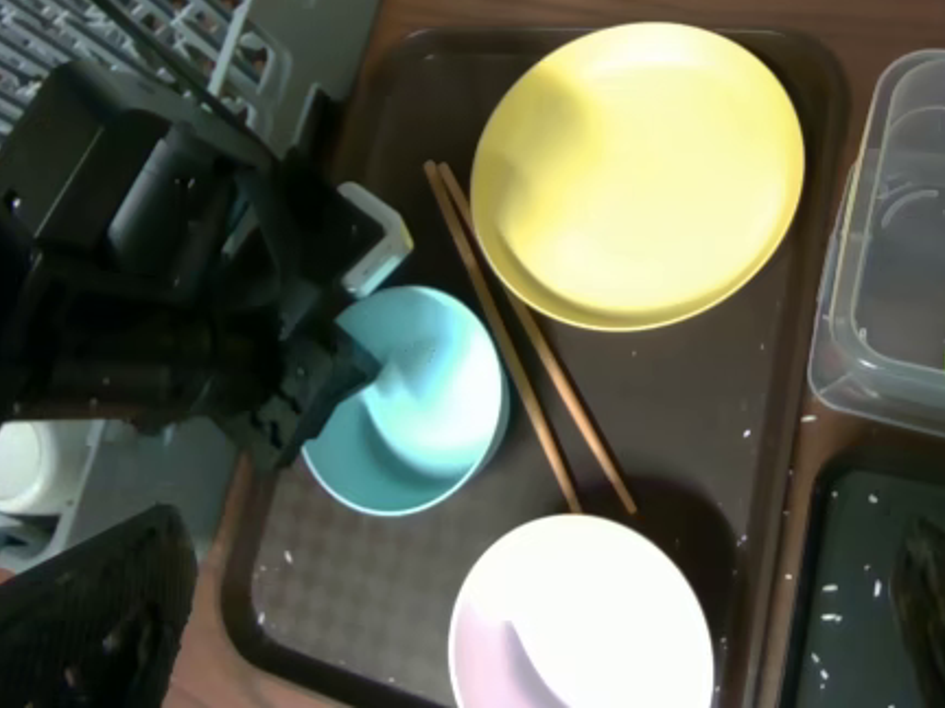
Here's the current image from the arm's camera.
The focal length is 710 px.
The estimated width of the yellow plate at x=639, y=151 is 0.184 m.
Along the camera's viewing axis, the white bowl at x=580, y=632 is 0.345 m out.
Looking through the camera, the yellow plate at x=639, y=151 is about 0.413 m away.
